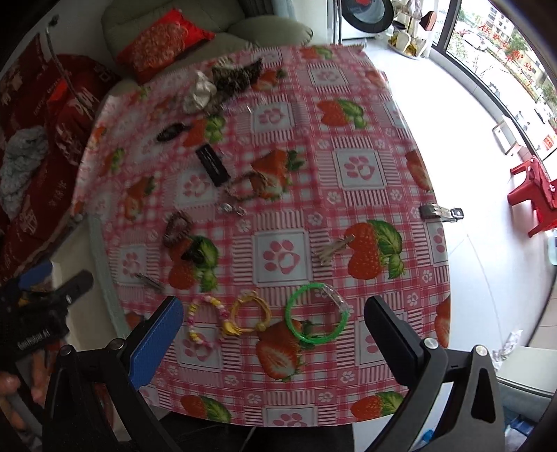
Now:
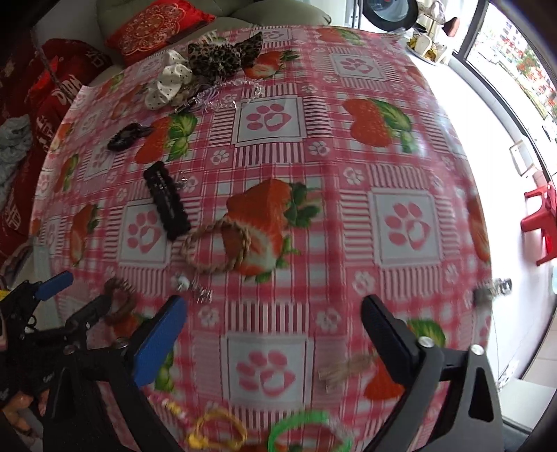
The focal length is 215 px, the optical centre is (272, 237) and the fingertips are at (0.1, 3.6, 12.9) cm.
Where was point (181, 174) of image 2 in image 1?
[220, 150]
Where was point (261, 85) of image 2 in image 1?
[264, 96]
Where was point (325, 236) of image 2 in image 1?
[308, 175]
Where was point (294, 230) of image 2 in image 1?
[291, 173]
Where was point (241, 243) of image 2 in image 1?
[261, 182]
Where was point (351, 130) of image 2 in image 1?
[322, 119]
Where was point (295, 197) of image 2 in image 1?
[290, 157]
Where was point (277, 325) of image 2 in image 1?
[286, 224]
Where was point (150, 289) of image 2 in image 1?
[203, 217]
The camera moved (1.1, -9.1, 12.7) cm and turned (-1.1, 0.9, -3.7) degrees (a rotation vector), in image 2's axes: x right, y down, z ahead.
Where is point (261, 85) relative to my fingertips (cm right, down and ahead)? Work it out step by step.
Match in image 1: (264, 96)
Lens distortion: too large to triangulate
Depth ≈ 21.9 cm
Right of the camera ≈ -1.4 cm
Down from the camera ≈ -19.0 cm
Offset = (right, down, depth) - fingertips = (-1.4, -19.0, 21.9) - (0.1, 3.6, 12.9) = (-1.5, -22.6, 9.0) cm
Would closing now pinch that exact spot? no
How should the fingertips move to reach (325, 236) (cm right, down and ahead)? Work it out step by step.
Match in image 1: (308, 175)
Lens distortion: too large to triangulate
Depth ≈ 16.9 cm
Right of the camera = (x - centre x) * depth / focal length = (325 - 272) * 16.9 / 215 = 4.2 cm
Down from the camera = (y - centre y) * depth / focal length = (236 - 237) * 16.9 / 215 = -0.1 cm
Offset = (right, down, depth) - fingertips = (4.2, -0.1, 16.9) - (0.1, 3.6, 12.9) = (4.1, -3.7, 4.0) cm
Would closing now pinch that exact spot? no
